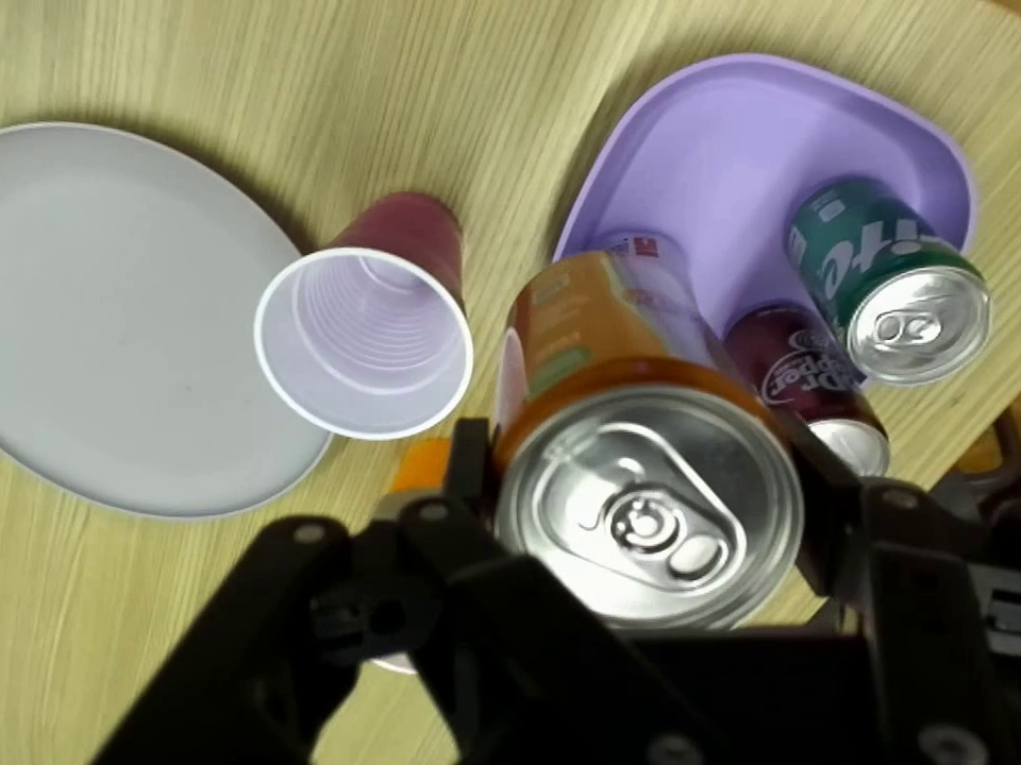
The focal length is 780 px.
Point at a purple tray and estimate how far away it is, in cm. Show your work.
Pixel: (751, 129)
Edge pixels: (727, 327), (837, 77)
Apparent size = √((837 - 727)² + (327 - 77)²) = 273 px
Physical size ≈ 13.5 cm
Depth = focal length × physical size / apparent size = 780 × 13.5 / 273 = 38.6 cm
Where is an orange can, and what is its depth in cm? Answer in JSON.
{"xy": [608, 330], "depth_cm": 15.3}
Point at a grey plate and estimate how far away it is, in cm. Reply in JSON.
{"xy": [94, 256], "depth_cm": 44.7}
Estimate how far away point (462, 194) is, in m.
0.411
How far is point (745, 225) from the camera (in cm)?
40.2
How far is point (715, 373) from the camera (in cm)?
13.9
